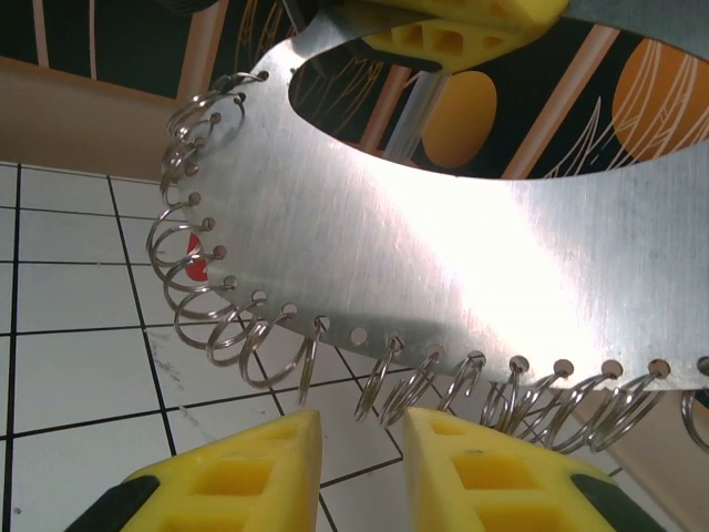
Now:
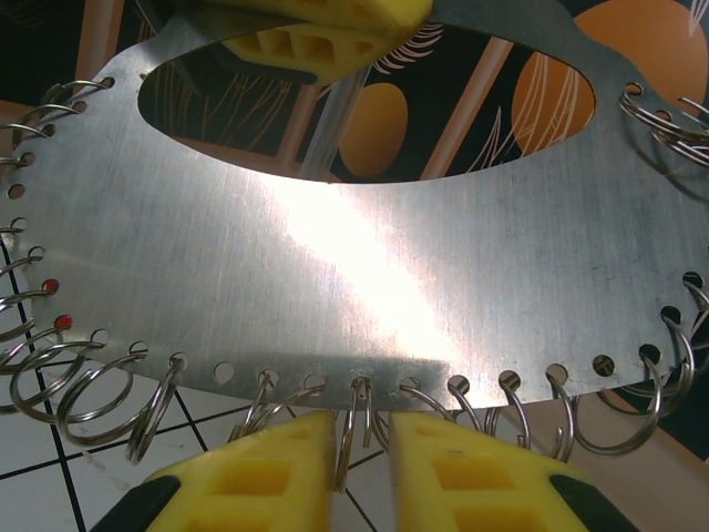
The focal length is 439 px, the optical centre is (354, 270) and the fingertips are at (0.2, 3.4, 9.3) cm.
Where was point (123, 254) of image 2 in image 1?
[276, 229]
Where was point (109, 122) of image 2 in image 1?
[264, 112]
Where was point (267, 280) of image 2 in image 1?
[398, 261]
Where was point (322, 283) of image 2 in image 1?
[446, 267]
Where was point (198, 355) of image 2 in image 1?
[338, 319]
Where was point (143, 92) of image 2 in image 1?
[291, 85]
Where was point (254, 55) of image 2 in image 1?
[385, 45]
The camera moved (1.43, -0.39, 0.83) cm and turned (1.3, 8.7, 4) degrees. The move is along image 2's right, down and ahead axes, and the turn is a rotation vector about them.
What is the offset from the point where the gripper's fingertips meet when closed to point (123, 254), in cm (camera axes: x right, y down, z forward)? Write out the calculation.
Same point in image 1: (276, 229)
Lens distortion: small
Corrected for the turn = (276, 229) rotated by (-1.3, -8.7, -4) degrees = (203, 246)
Shift in x = 203 − 123 = 80 px
Pixels from centre = 203 − 354 = -151 px
Depth = (focal length × move right − pixels from centre × move ahead) / shift = (439 × 1.43 − (-151) × 0.83) / 80 = (627.77 − (-125.33)) / 80 = 753.1 / 80 = 9.4 cm
Right of the camera = (x − centre x) × depth / focal length = (123 − 354) × 9.4 / 439 = -4.9 cm
Down from the camera = (y − centre y) × depth / focal length = (254 − 270) × 9.4 / 439 = -0.3 cm
From the fingertips = (right, down, depth) − fingertips = (-4.9, -0.3, 9.4) − (0.2, 3.4, 9.3) = (-5.1, -3.7, 0.1) cm
If I closed now, would that point be between the fingertips? no
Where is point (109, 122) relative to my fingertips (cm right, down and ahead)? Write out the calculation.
Same point in image 1: (264, 112)
Lens distortion: small
Corrected for the turn = (264, 112) rotated by (-1.3, -8.7, -4) degrees = (182, 125)
Shift in x = 182 − 109 = 73 px
Pixels from centre = 182 − 354 = -172 px
Depth = (focal length × move right − pixels from centre × move ahead) / shift = (439 × 1.43 − (-172) × 0.83) / 73 = (627.77 − (-142.76)) / 73 = 770.53 / 73 = 10.6 cm
Right of the camera = (x − centre x) × depth / focal length = (109 − 354) × 10.6 / 439 = -5.9 cm
Down from the camera = (y − centre y) × depth / focal length = (122 − 270) × 10.6 / 439 = -3.6 cm
From the fingertips = (right, down, depth) − fingertips = (-5.9, -3.6, 10.6) − (0.2, 3.4, 9.3) = (-6.1, -7.0, 1.3) cm
If I closed now, would that point be between the fingertips? no
